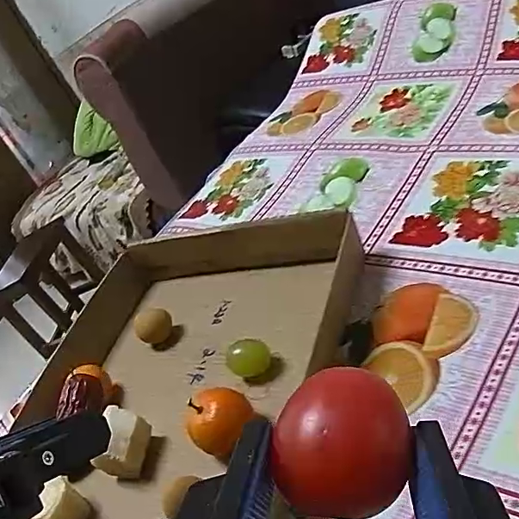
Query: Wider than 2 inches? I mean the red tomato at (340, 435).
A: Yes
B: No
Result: B
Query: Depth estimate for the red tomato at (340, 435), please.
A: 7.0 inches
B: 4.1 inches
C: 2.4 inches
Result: B
